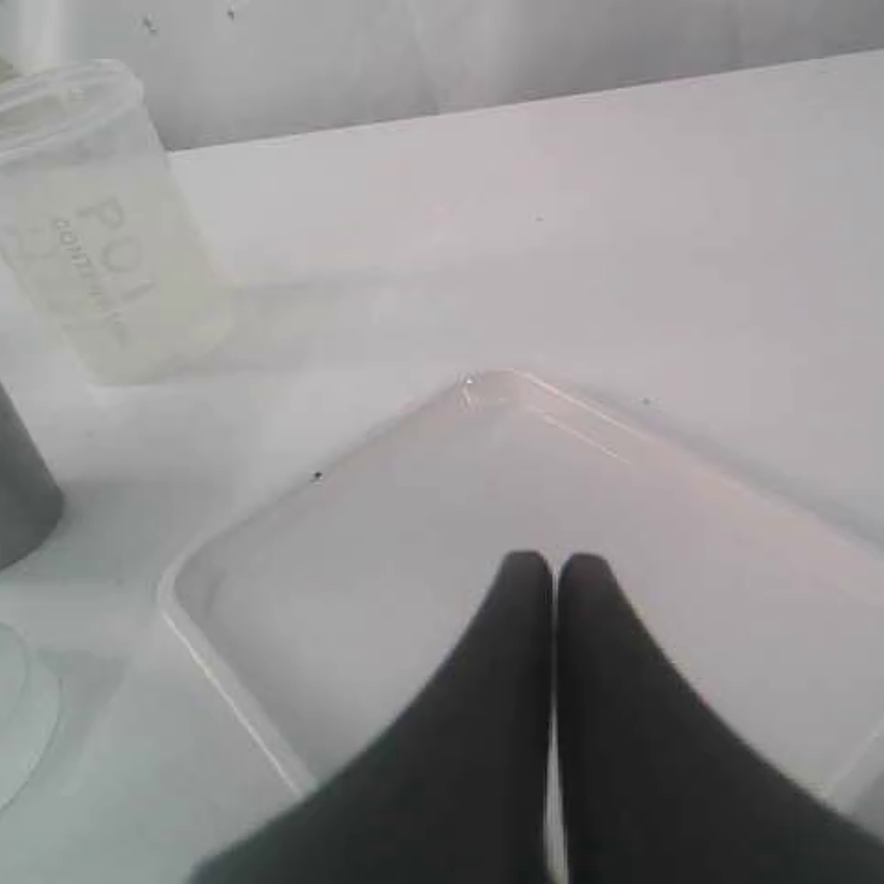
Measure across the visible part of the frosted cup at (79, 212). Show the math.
True size ≈ 16.6 cm
Edges: (24, 76), (147, 378)
Apparent size = √((147 − 24)² + (378 − 76)²) = 326 px
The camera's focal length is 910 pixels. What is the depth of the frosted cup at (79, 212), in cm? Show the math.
Depth = focal length × true size ÷ apparent size = 910 × 16.6 ÷ 326 = 46.3 cm
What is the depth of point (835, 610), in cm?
29.6
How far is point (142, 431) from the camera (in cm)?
45.2
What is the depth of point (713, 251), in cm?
49.4
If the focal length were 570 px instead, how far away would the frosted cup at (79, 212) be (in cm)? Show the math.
Depth = focal length × true size ÷ apparent size = 570 × 16.6 ÷ 326 = 29.0 cm
